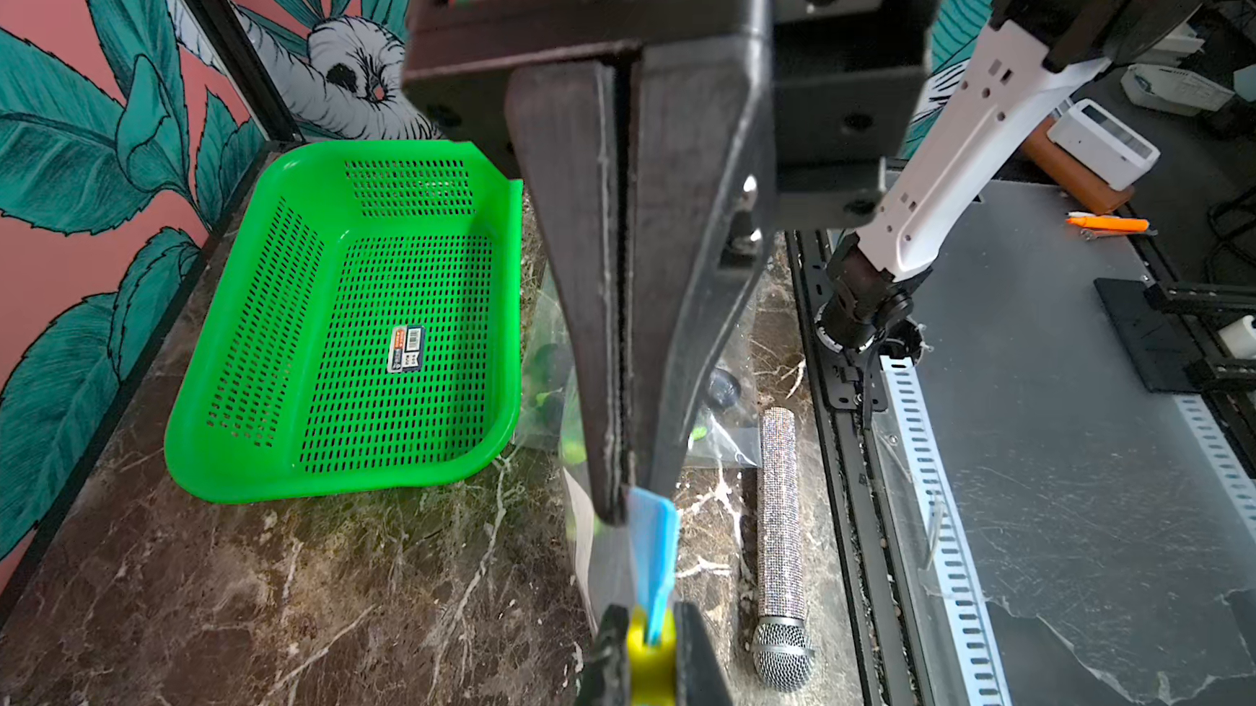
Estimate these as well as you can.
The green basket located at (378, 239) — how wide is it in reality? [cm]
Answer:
Around 26.9 centimeters
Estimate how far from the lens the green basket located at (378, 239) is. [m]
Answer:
Around 0.602 meters
